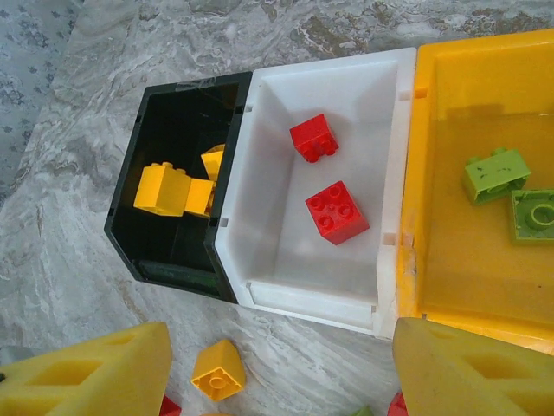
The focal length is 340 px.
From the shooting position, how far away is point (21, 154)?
0.589m

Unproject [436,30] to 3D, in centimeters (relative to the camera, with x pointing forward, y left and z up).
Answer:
(29.2, -13.8, 15.5)

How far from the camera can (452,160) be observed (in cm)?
25.3

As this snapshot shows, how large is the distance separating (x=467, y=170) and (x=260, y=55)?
25.7 centimetres

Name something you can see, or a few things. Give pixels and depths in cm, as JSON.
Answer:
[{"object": "white plastic bin", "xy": [286, 261], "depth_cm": 29.2}]

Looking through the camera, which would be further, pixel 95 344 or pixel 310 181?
pixel 310 181

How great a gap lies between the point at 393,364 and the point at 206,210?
0.636 ft

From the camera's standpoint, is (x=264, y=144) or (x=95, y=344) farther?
(x=264, y=144)

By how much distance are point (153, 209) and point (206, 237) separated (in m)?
0.085

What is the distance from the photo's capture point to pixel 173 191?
303 mm

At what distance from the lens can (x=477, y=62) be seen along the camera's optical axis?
0.200m

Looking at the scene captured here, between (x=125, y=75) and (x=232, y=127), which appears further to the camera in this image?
(x=125, y=75)

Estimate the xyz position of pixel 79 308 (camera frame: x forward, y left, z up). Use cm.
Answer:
(39.2, 23.3, -11.8)

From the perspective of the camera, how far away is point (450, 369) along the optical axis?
0.211ft

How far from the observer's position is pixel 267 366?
278mm

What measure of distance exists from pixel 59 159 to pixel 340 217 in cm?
45.6

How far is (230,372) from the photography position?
0.878 feet

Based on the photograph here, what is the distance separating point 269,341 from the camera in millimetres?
282
